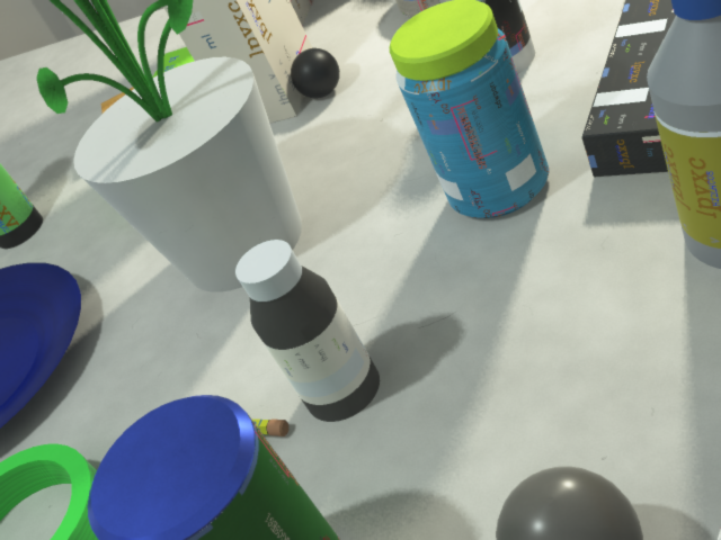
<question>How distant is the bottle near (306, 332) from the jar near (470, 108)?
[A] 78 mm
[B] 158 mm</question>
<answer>B</answer>
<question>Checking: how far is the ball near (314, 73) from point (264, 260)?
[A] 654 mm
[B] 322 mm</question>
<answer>B</answer>
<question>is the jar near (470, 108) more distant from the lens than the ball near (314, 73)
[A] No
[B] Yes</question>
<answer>A</answer>
